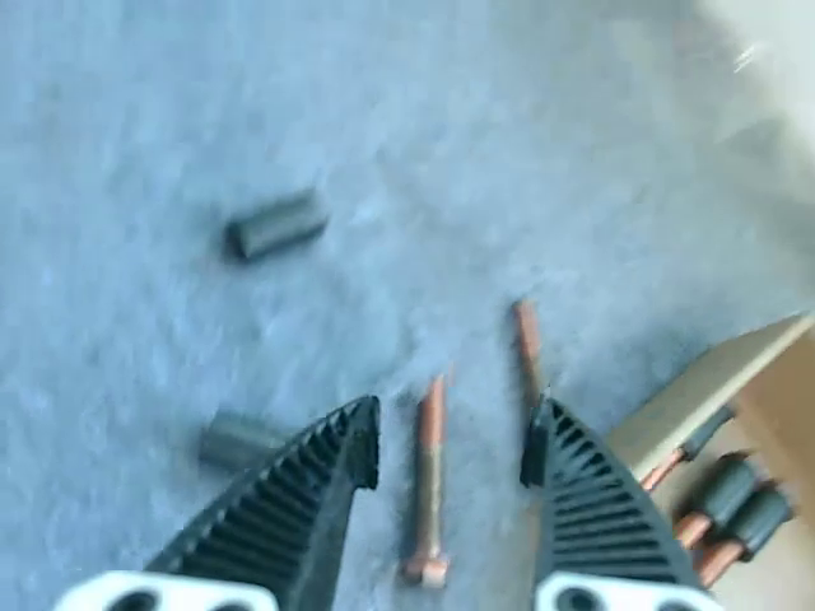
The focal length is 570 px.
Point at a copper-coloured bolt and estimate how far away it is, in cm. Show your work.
Position in the image: (428, 565)
Edge pixels: (424, 585), (444, 399)
Size in the image = sqrt((444 - 424)^2 + (585 - 399)^2) = 187 px
Real size ≈ 6.8 cm
Distance from the camera = focal length * real size / size in the image = 570 * 6.8 / 187 = 20.7 cm
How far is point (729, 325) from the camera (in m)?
0.32
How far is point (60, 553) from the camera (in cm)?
16.5
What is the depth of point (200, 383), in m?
0.20
